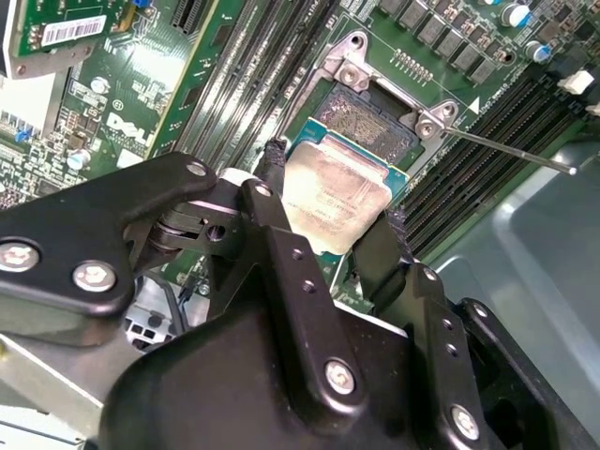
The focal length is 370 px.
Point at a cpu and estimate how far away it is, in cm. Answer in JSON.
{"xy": [335, 194], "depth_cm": 14.3}
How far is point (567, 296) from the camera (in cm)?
15.5
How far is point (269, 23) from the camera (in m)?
0.159
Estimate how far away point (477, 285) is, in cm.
19.8
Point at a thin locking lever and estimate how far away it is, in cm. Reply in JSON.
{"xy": [524, 155], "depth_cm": 13.6}
